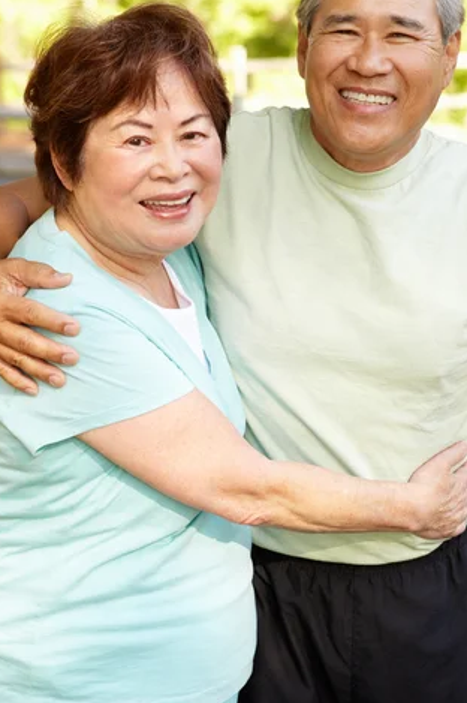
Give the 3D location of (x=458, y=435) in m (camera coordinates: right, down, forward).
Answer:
(0.48, 0.18, 2.51)

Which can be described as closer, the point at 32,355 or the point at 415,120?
the point at 32,355

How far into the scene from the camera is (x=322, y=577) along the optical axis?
2518mm

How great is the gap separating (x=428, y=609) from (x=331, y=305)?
684 mm

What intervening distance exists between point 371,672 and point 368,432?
1.72 feet

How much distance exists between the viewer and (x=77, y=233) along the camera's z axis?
211 centimetres

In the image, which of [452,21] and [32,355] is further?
[452,21]

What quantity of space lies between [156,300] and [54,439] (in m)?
0.37

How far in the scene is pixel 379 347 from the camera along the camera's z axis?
2.37 meters

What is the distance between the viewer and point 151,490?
6.84 feet

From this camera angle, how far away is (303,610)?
2.53 meters

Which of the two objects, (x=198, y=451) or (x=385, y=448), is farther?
(x=385, y=448)

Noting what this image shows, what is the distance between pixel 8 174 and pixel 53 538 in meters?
10.1

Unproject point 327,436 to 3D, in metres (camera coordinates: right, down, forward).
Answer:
(0.19, 0.17, 2.40)

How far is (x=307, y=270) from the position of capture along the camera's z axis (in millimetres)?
2419

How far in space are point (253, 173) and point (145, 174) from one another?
0.55m

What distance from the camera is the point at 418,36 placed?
92.7 inches

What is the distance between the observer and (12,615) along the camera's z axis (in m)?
2.10

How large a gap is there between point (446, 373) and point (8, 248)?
0.95m

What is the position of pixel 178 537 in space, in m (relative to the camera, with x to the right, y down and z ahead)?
(-0.10, 0.34, 2.14)

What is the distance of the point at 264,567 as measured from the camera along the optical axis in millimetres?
2567
